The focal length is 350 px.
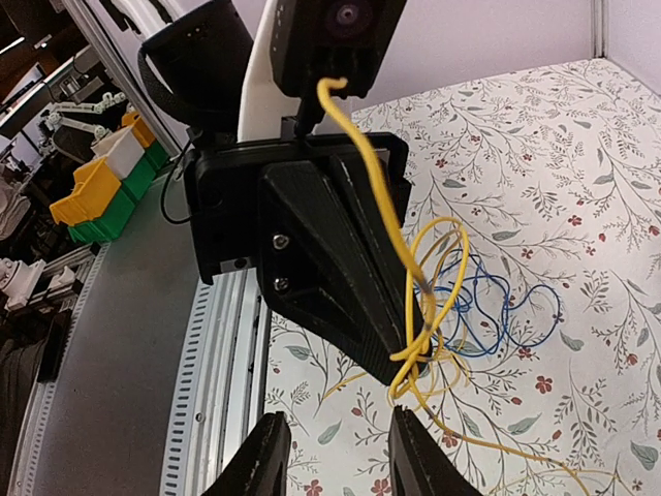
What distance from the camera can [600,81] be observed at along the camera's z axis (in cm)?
47.6

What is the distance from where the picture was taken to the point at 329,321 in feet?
0.405

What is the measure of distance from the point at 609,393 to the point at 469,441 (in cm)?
13.5

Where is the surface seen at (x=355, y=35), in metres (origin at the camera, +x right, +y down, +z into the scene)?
(0.008, -0.065, 0.096)

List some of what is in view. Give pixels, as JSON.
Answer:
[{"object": "thin blue looped cable", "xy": [496, 311]}]

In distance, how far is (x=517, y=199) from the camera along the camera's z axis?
0.391 meters

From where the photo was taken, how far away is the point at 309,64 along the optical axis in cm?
10.1

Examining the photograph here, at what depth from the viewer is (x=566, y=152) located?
0.406m

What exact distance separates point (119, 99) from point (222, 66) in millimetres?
1262

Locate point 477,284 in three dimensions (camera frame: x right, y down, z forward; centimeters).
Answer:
(15.2, 4.0, 34.5)

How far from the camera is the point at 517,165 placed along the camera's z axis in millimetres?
426

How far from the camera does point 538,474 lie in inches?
8.28

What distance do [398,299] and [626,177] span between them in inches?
17.78

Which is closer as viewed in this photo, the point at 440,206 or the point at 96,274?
the point at 440,206

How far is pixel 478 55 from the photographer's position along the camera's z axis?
0.615m

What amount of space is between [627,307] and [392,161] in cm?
29.8

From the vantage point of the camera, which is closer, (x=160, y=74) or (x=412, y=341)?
(x=412, y=341)

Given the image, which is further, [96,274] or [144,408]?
[96,274]
